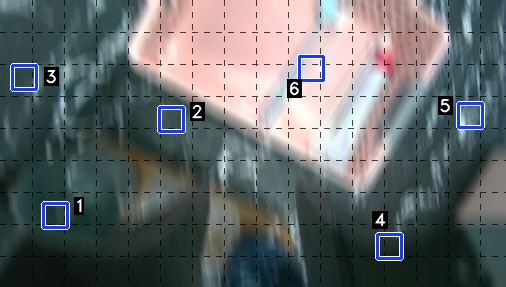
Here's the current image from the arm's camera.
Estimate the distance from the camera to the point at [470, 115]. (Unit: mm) 423
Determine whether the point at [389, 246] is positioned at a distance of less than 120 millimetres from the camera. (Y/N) Y
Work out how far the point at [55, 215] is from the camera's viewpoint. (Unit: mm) 283
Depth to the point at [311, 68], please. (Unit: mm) 372
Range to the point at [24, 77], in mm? 335
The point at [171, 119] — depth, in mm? 364
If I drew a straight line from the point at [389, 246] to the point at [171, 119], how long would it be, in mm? 345
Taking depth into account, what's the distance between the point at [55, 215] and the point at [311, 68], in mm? 337
